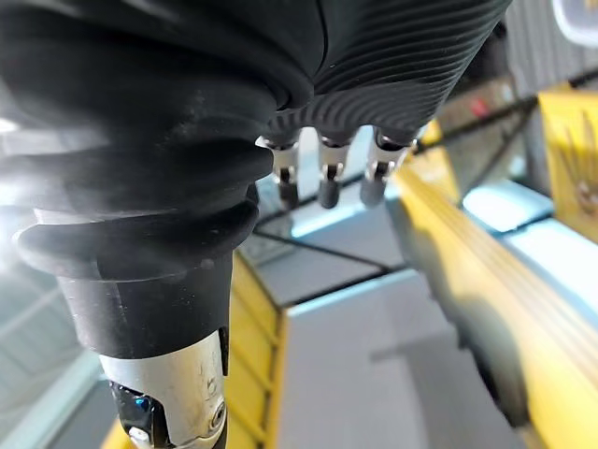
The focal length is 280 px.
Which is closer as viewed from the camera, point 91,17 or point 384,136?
point 91,17

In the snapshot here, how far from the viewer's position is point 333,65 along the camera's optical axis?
2.46 inches

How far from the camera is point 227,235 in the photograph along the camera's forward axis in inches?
2.39

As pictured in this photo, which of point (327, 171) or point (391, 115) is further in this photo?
point (327, 171)

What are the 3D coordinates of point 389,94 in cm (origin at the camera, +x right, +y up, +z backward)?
(2.7, 4.0, -8.0)

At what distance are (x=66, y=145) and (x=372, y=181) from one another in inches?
5.99

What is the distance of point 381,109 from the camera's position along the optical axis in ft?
0.292

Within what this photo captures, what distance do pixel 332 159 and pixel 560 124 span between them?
0.978m

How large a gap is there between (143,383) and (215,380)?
2.0cm

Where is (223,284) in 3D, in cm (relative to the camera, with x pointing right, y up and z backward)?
(-1.8, -1.2, -7.2)

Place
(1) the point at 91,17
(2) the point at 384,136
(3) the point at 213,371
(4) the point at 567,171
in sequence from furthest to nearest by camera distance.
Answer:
(4) the point at 567,171
(2) the point at 384,136
(3) the point at 213,371
(1) the point at 91,17

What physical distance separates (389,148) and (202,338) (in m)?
0.121

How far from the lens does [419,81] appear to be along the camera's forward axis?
75 mm

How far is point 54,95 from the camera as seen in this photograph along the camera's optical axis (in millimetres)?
39

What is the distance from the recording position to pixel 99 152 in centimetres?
4.5

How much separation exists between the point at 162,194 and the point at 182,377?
47 mm

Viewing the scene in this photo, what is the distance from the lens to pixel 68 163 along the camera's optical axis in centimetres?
4.6

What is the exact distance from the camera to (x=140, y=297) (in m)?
0.061

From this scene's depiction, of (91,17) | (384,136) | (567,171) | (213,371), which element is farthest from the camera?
(567,171)

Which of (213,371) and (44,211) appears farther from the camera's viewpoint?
(213,371)

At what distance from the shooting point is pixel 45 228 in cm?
5.1

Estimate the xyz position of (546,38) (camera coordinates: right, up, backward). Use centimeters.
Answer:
(87.4, 68.0, -94.3)

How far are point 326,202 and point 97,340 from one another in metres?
0.149
